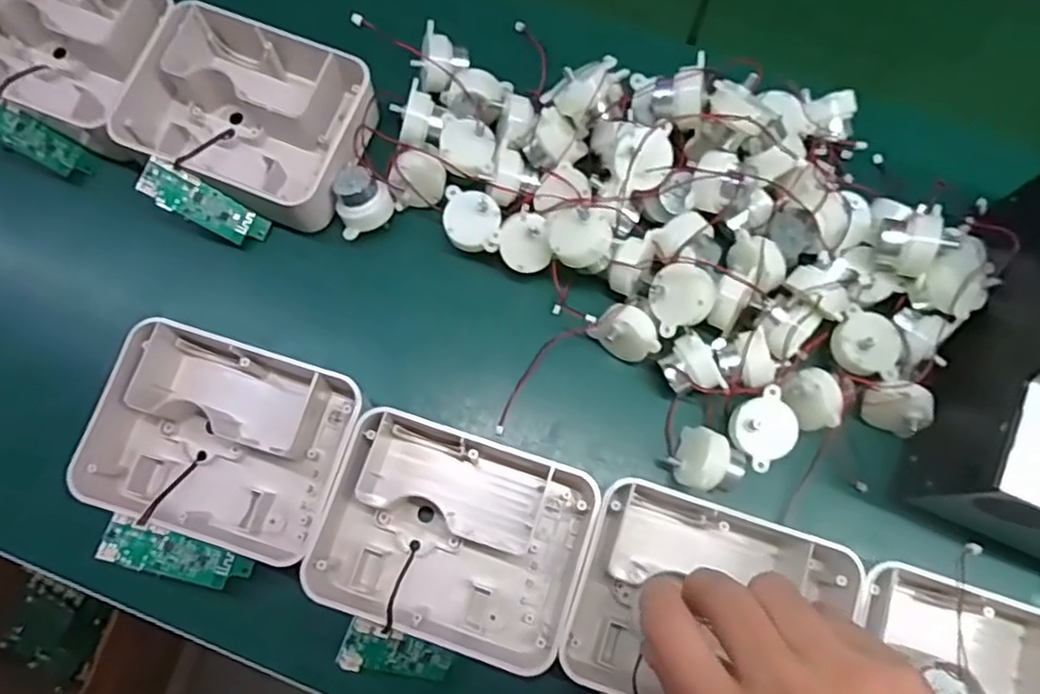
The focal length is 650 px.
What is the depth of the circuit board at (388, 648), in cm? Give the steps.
Endpoints: (342, 640), (445, 677)
True size: about 5.3 cm
Size in pixels = sqrt((445 - 342)^2 + (677 - 640)^2) = 109 px
Distance = focal length * true size / size in pixels = 650 * 5.3 / 109 = 31.6 cm
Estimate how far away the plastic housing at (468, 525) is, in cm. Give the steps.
Endpoints: (331, 500), (578, 584)
True size: about 13.3 cm
Size in pixels = sqrt((578 - 331)^2 + (584 - 500)^2) = 261 px
Distance = focal length * true size / size in pixels = 650 * 13.3 / 261 = 33.1 cm
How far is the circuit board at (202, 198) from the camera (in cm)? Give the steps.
Endpoints: (141, 173), (267, 236)
True size: about 8.1 cm
Size in pixels = sqrt((267 - 141)^2 + (236 - 173)^2) = 141 px
Distance = focal length * true size / size in pixels = 650 * 8.1 / 141 = 37.3 cm
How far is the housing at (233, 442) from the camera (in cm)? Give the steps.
Endpoints: (97, 402), (336, 481)
True size: about 13.4 cm
Size in pixels = sqrt((336 - 97)^2 + (481 - 402)^2) = 252 px
Distance = focal length * true size / size in pixels = 650 * 13.4 / 252 = 34.6 cm
